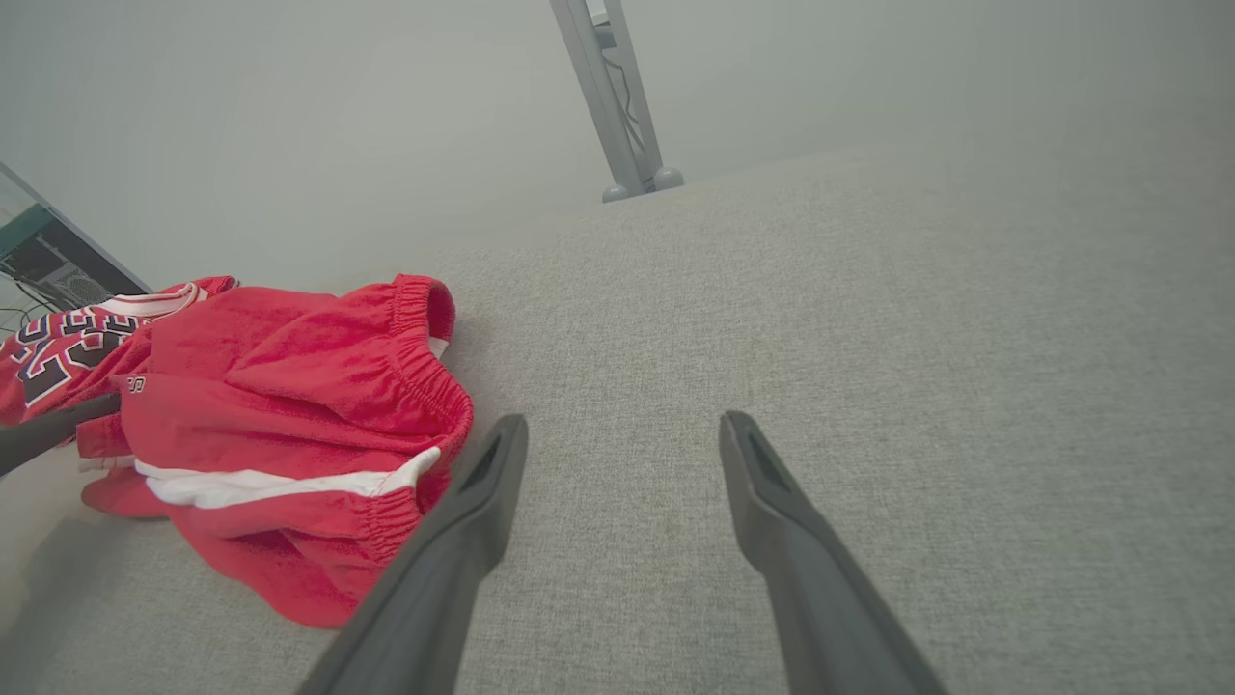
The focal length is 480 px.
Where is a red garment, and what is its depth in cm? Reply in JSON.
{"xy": [297, 406], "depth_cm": 20.7}
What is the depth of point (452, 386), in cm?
20.3
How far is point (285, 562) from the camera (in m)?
0.188
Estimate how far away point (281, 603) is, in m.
0.184
